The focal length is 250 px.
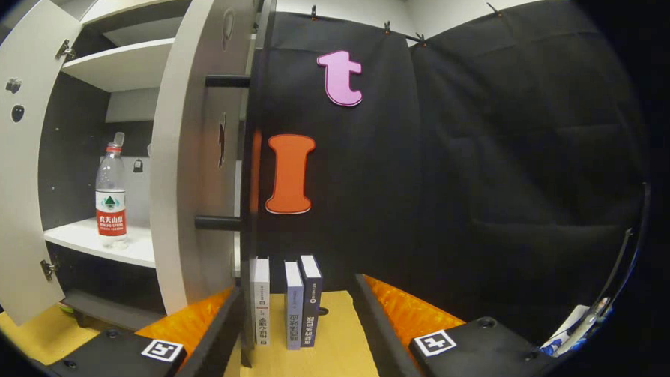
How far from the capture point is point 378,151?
0.98m

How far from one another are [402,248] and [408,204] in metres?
0.23

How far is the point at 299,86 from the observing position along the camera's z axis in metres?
0.86

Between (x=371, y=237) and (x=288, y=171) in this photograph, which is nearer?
(x=288, y=171)

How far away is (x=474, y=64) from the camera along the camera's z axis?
0.79 meters

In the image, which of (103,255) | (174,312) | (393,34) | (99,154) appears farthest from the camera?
(393,34)

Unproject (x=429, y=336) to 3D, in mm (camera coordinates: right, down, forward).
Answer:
(41, 65, 72)

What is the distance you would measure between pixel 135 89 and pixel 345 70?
2.686ft

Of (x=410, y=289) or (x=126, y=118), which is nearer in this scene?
(x=126, y=118)

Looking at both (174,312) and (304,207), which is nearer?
(174,312)

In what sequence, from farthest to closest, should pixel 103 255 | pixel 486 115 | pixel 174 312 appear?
pixel 486 115 → pixel 103 255 → pixel 174 312

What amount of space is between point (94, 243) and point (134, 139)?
1.317 feet

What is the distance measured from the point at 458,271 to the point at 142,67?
1.35 meters

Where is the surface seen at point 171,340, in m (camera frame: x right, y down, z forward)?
(-0.065, 0.076, 0.064)

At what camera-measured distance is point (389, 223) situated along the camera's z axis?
1.01 m

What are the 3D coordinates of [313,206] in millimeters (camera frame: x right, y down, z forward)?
(-80, 78, 905)

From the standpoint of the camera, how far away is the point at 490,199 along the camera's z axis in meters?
0.80

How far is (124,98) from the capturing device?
49.3 cm

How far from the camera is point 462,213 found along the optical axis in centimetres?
89.8

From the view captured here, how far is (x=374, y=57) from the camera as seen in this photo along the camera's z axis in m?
0.96

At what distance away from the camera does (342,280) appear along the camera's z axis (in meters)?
0.97

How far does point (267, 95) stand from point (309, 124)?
20.9 centimetres

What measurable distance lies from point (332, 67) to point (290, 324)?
1.04 metres
